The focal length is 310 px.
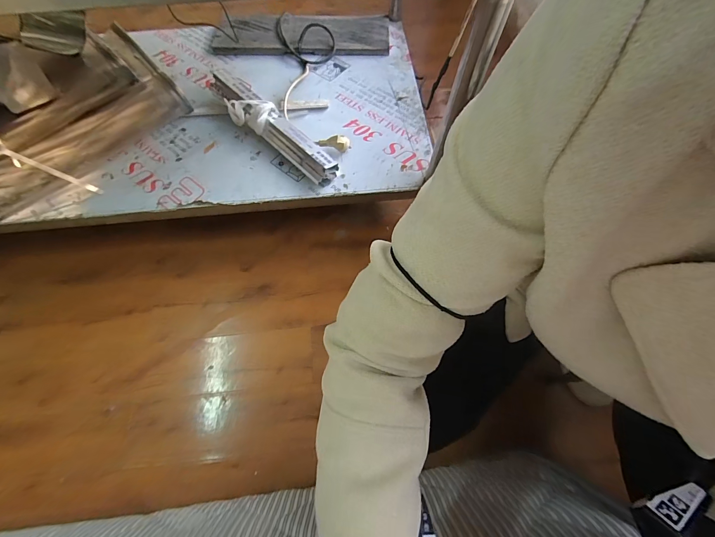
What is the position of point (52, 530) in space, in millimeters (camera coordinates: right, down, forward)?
(-544, 467, 560)

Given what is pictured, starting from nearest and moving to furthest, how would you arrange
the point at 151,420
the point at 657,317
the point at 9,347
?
the point at 657,317 < the point at 151,420 < the point at 9,347

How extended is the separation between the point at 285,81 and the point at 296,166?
0.346 metres

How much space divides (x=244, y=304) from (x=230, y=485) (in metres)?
0.392

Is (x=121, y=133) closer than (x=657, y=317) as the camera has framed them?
No

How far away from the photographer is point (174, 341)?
0.785 metres

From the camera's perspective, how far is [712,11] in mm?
82

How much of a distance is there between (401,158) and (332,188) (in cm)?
18.8

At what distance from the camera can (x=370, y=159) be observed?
77.0cm

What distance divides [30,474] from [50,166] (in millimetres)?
665

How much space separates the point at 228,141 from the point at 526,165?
2.680ft

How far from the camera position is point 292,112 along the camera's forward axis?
2.705 feet

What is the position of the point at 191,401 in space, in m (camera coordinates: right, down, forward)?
(-0.376, 0.301, 0.713)

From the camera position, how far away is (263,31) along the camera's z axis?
955 mm

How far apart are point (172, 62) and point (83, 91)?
26.0 centimetres

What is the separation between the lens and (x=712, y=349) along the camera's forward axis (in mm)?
151

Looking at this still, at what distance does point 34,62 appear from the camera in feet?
2.439

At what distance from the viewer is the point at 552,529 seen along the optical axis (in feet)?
1.329

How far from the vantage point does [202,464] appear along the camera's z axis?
0.656 metres

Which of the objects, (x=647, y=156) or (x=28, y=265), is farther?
(x=28, y=265)

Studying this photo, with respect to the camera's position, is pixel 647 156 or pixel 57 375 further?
pixel 57 375

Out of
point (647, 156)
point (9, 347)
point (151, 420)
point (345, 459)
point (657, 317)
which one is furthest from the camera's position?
point (9, 347)

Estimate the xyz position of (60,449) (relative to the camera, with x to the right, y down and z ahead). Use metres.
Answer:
(-0.649, 0.395, 0.688)
